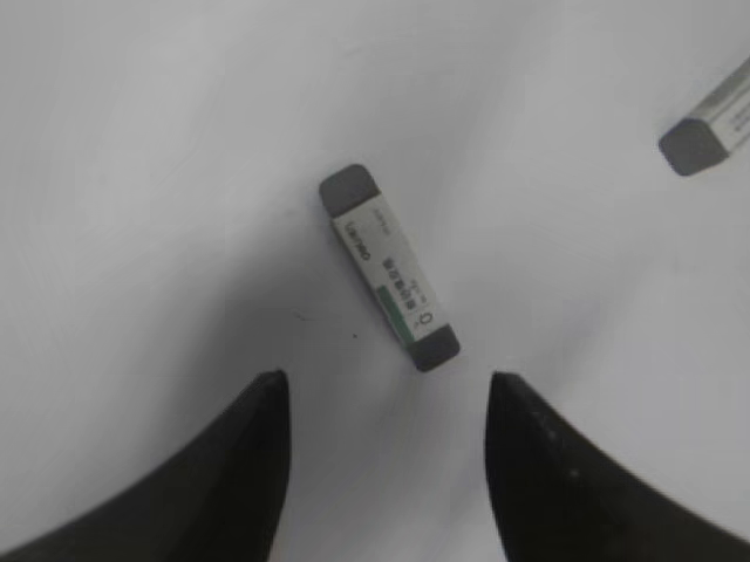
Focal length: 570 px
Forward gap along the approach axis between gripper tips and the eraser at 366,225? Around 2.2 inches.
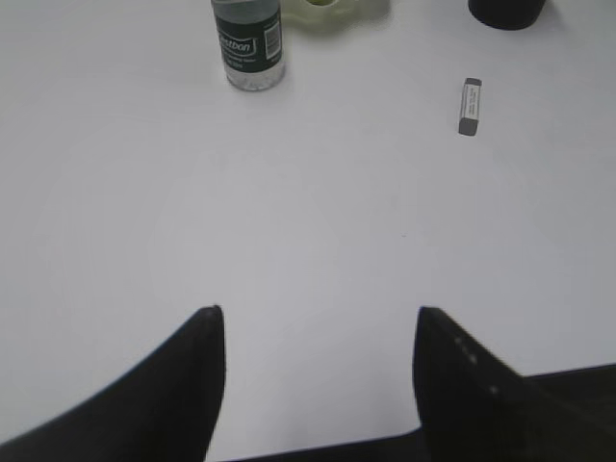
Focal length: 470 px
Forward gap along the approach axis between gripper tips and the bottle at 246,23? Around 13.0 inches.
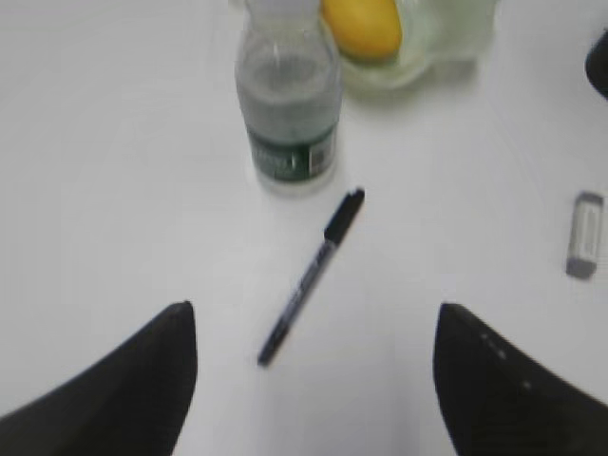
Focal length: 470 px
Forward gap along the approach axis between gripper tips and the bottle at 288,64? Around 5.5 inches.
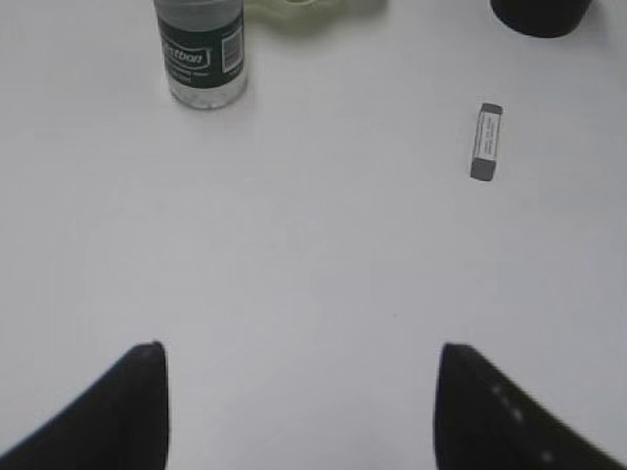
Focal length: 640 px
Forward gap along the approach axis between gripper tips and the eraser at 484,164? Around 13.3 inches.
